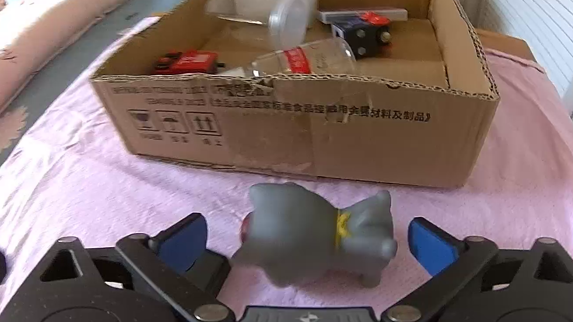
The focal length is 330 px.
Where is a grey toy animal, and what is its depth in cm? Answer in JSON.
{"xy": [293, 235], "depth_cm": 13.5}
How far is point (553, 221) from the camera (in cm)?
17.0
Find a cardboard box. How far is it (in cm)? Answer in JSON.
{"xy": [413, 122], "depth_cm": 15.9}
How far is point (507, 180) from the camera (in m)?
0.199
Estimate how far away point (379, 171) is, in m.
0.190
